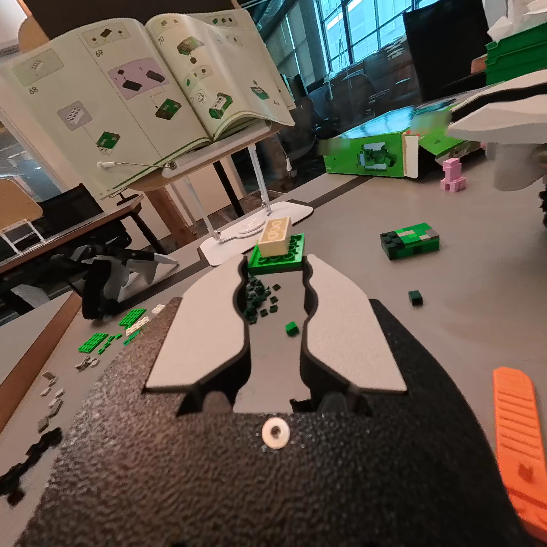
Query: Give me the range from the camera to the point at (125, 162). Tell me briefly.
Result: The scene depth at the point at (125, 162) is 32.2cm.
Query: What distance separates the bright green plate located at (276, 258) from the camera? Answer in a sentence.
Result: The scene depth at the bright green plate located at (276, 258) is 13.4cm.
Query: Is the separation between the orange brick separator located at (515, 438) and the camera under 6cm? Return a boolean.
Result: False
